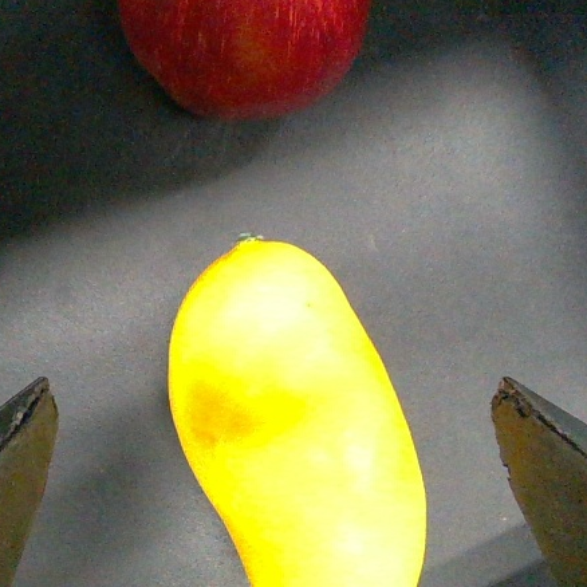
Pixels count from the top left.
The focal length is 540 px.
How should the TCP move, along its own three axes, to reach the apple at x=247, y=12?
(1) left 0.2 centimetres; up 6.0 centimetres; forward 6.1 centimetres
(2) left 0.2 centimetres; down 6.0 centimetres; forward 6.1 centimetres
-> (1) left 0.2 centimetres; up 6.0 centimetres; forward 6.1 centimetres
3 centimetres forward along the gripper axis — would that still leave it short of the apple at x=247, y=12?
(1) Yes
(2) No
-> (1) Yes
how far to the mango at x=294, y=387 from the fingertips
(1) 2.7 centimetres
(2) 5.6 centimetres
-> (1) 2.7 centimetres
